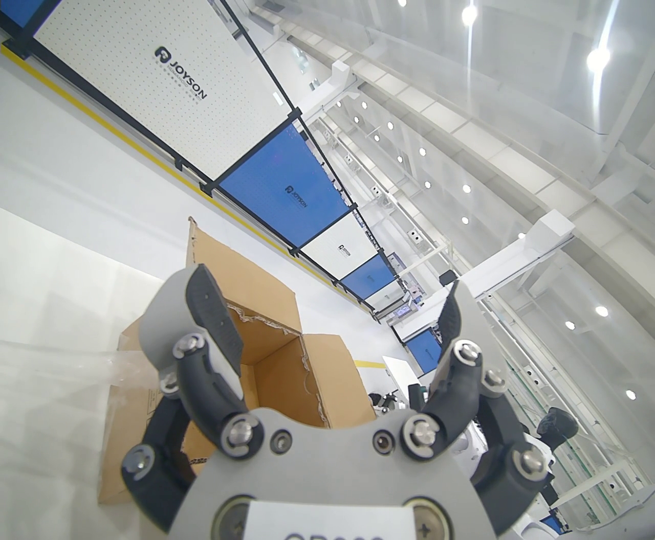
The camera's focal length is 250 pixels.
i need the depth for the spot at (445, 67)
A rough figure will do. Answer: The spot at (445, 67) sits about 6.9 m away.
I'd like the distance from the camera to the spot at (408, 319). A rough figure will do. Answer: Looks like 7.6 m.
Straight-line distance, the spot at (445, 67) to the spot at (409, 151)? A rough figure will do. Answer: It comes to 2.9 m.
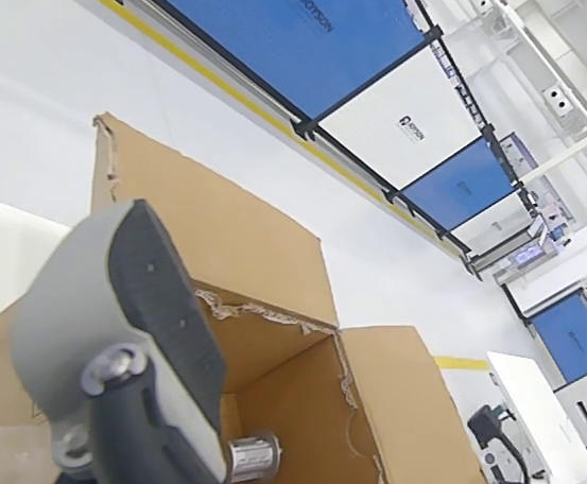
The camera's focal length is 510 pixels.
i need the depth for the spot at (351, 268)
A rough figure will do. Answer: The spot at (351, 268) sits about 3.1 m away.
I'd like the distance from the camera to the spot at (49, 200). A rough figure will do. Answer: Looks like 1.5 m.
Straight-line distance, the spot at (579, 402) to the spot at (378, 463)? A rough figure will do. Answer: It comes to 2.8 m.
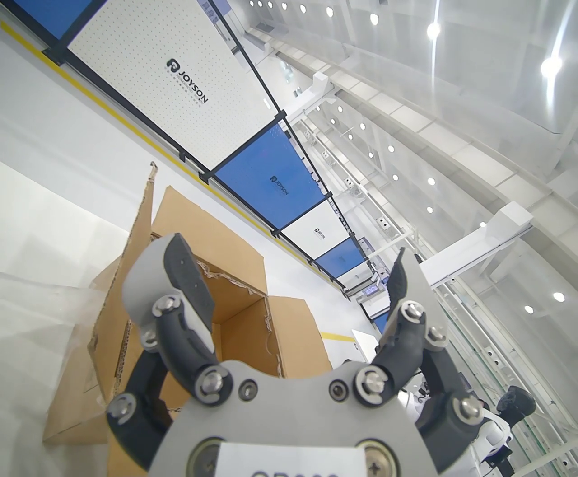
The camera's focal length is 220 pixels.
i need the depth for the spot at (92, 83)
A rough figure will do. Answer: The spot at (92, 83) sits about 1.6 m away.
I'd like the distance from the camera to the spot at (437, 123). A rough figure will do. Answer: Looks like 7.3 m.
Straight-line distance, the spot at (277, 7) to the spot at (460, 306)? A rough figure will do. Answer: It comes to 14.4 m.
